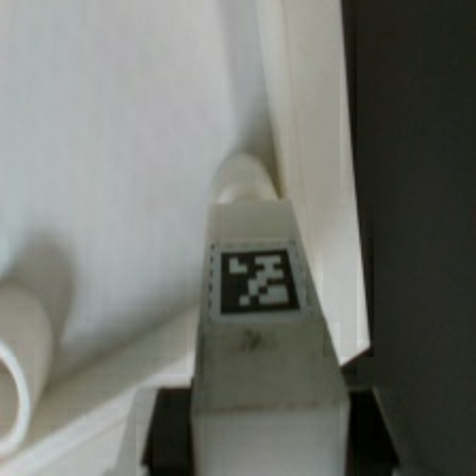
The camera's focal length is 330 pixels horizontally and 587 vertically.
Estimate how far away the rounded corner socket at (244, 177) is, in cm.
14.4
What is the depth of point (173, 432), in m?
0.073
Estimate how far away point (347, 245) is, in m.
0.144
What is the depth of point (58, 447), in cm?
14.9
